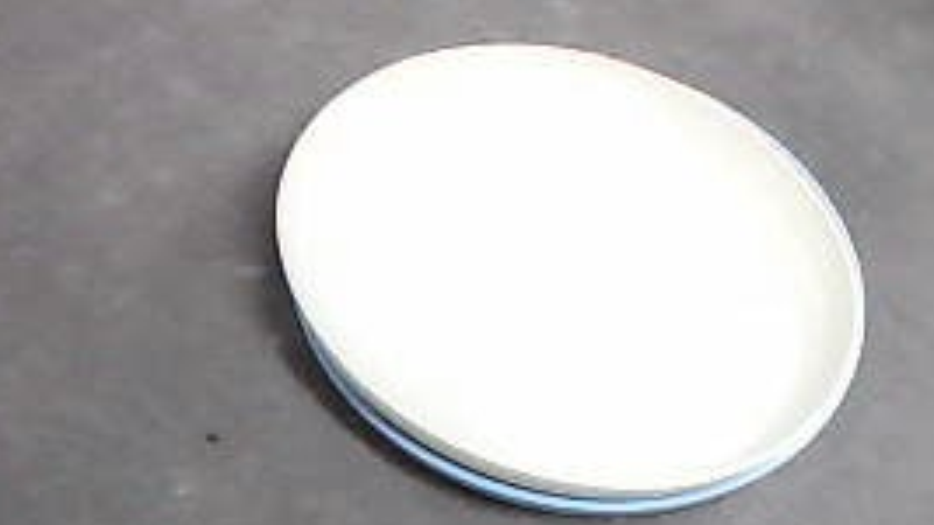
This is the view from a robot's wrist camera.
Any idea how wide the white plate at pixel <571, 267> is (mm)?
201 mm
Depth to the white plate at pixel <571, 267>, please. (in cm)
56.6 cm
